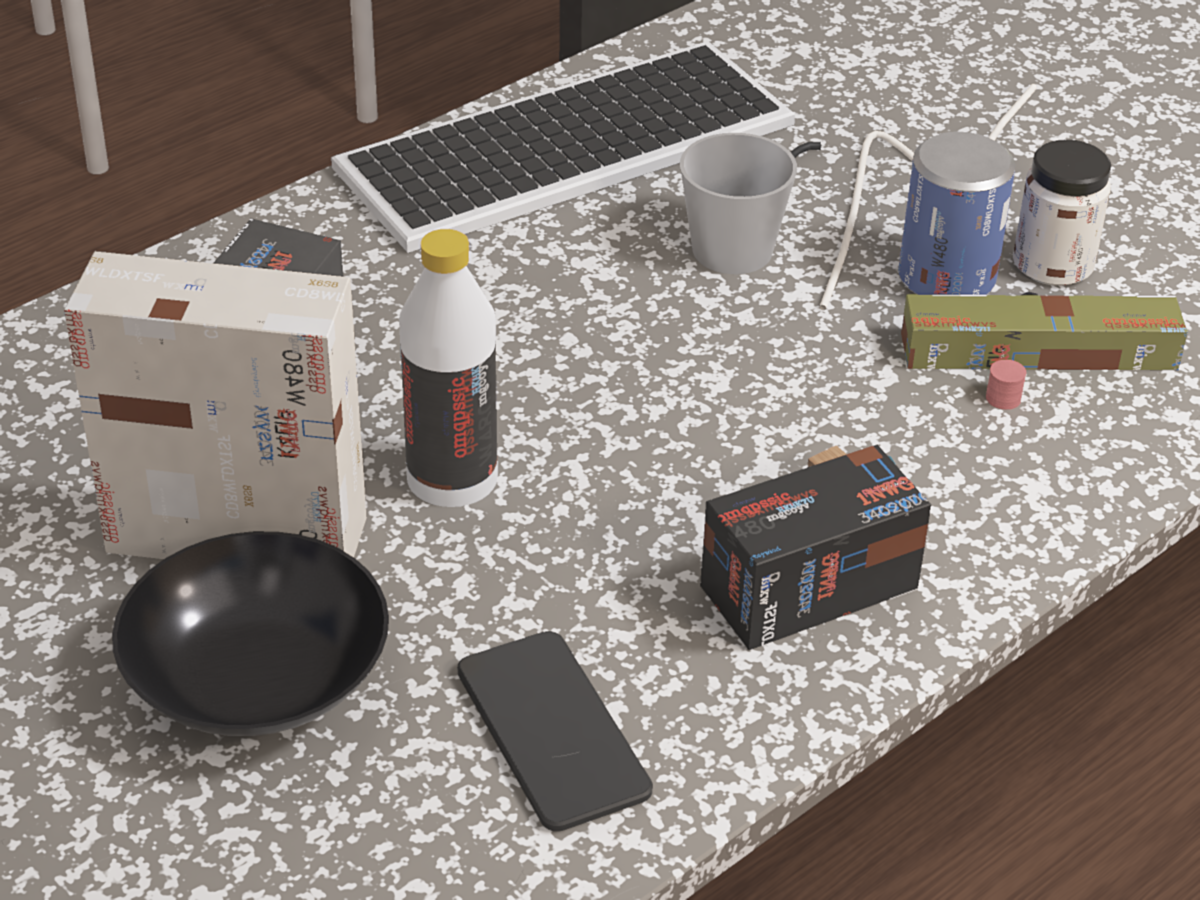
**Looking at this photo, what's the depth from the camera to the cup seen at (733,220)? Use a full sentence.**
The estimated depth of the cup seen at (733,220) from the camera is 5.5 feet.

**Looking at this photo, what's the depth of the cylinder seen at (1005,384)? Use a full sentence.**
The estimated depth of the cylinder seen at (1005,384) from the camera is 5.2 feet.

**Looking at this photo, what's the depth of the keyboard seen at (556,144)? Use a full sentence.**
The estimated depth of the keyboard seen at (556,144) from the camera is 5.9 feet.

